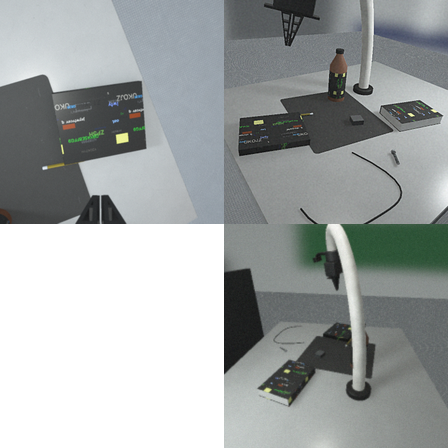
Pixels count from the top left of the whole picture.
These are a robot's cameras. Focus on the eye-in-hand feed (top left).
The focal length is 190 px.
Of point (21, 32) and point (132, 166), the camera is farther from point (132, 166).
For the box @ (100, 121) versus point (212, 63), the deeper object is point (212, 63).
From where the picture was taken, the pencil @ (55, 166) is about 408 mm away.
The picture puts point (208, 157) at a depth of 1498 mm.
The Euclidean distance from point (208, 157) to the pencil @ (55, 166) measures 1415 mm.
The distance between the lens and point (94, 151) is 407 mm.
